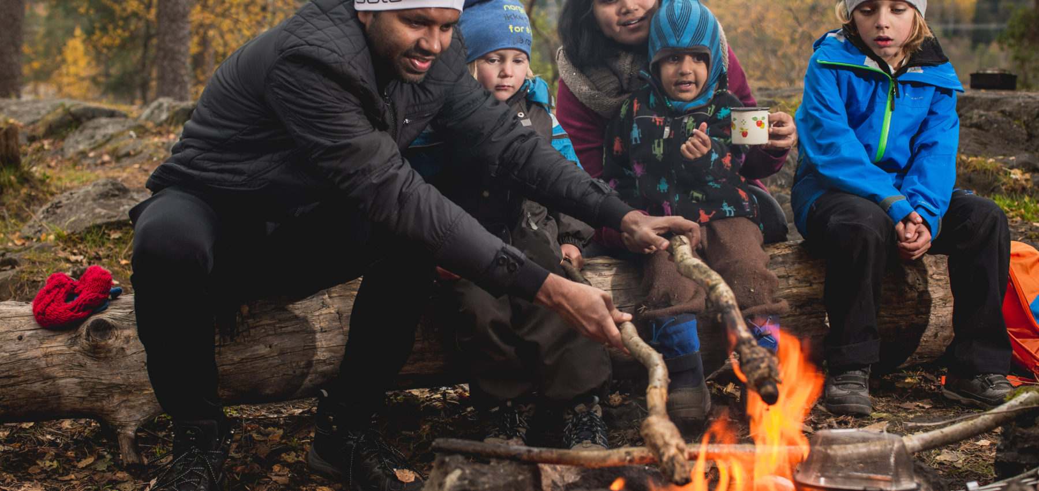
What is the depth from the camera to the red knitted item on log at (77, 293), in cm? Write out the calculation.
Edges: (32, 304), (110, 289)
True size across the view: about 34.7 cm
Size in pixels = sqrt((110 - 32)^2 + (304 - 289)^2) = 79 px
Focal length: about 670 px
Distance from the camera = focal length * true size / size in pixels = 670 * 34.7 / 79 = 294.3 cm
